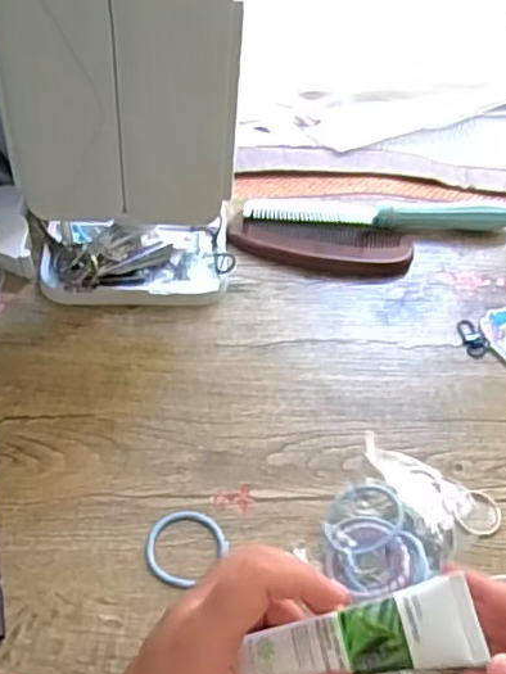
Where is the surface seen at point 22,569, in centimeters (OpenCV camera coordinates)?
(-13.4, 13.5, 41.6)

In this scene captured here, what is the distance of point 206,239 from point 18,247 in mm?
144

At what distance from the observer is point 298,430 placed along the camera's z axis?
1.594 feet

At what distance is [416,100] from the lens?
98.0 cm

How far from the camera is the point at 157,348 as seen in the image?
52.0cm

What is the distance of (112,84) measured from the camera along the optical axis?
1.398 ft

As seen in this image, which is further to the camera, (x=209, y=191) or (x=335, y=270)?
(x=335, y=270)

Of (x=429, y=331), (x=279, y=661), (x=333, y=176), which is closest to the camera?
(x=279, y=661)

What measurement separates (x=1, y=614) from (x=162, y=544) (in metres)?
0.10

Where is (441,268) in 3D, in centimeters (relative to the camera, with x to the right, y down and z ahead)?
(15.0, -5.4, 58.6)

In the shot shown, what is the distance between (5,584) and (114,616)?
2.58 inches

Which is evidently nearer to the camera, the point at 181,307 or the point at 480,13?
the point at 181,307

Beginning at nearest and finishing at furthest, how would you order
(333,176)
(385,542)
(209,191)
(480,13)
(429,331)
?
1. (385,542)
2. (209,191)
3. (429,331)
4. (333,176)
5. (480,13)

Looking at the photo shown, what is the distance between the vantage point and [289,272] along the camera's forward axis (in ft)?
1.88

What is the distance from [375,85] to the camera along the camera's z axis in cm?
96.8

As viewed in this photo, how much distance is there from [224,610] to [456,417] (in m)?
0.26

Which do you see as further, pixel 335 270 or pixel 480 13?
pixel 480 13

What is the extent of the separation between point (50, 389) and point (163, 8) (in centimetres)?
25.3

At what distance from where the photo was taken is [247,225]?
60.0cm

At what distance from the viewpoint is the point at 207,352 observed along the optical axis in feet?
1.71

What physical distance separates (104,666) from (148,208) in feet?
0.94

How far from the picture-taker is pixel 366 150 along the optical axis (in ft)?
2.92

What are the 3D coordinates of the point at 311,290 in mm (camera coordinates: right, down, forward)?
(45, -36, 565)
